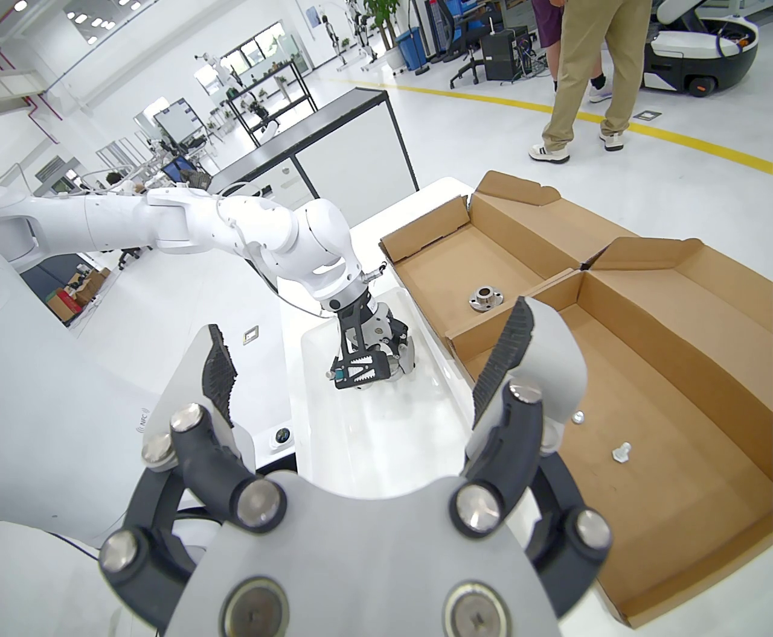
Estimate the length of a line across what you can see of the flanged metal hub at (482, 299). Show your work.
Physical size ≈ 5.3 cm
Opposite edges: (471, 306), (498, 291)
Size in pixels = √((498 − 471)² + (306 − 291)²) = 31 px
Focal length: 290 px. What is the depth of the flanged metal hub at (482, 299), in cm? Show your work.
Distance = focal length × physical size / size in pixels = 290 × 5.3 / 31 = 49.6 cm
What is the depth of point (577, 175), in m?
1.623
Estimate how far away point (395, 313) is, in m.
0.535
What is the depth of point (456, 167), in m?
2.193
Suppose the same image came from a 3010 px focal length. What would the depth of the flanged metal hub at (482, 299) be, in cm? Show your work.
Distance = focal length × physical size / size in pixels = 3010 × 5.3 / 31 = 514.6 cm
